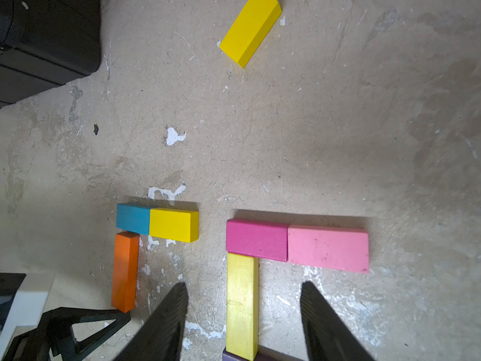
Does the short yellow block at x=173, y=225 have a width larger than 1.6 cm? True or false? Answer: True
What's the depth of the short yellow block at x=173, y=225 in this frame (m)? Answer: It's about 0.230 m away.
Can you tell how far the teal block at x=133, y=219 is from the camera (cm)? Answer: It's 25.7 cm away.
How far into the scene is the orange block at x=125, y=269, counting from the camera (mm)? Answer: Somewhere near 261 mm.
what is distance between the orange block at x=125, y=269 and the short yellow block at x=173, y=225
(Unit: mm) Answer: They're about 97 mm apart.
